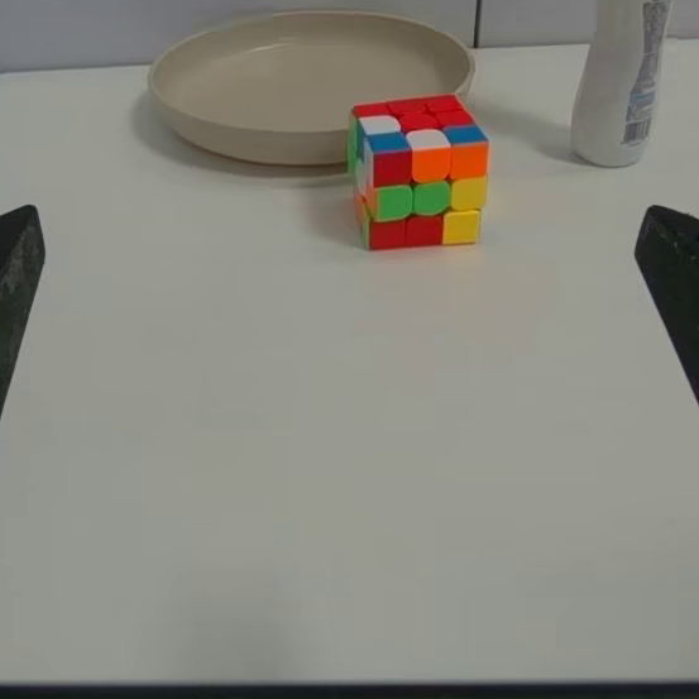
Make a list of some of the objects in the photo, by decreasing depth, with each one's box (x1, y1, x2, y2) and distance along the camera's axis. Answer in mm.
beige round plate: [149, 11, 474, 166]; 576 mm
colorful rubik's cube: [348, 95, 489, 250]; 382 mm

